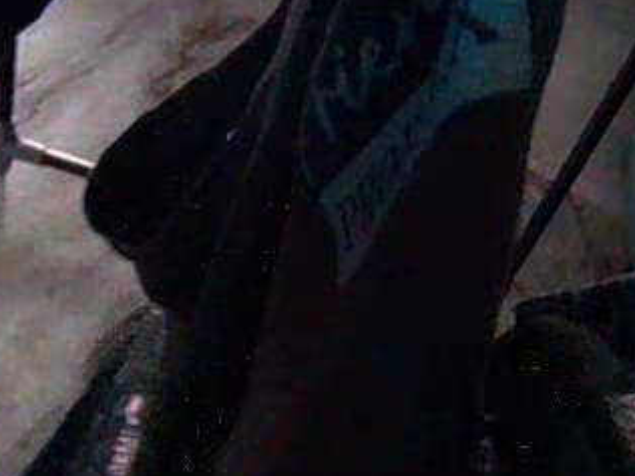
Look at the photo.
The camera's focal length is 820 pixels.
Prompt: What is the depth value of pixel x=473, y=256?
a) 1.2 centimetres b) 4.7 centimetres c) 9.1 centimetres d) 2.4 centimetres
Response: c)

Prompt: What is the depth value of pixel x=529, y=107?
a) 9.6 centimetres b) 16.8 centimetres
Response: a)

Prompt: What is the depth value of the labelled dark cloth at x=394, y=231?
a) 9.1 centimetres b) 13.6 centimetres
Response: a)

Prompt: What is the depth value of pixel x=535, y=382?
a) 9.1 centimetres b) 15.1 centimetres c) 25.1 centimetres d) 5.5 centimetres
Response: a)

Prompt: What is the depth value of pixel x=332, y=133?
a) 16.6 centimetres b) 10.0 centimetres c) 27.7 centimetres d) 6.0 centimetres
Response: b)

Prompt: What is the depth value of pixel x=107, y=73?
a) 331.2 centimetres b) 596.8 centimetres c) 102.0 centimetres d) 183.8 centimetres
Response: c)

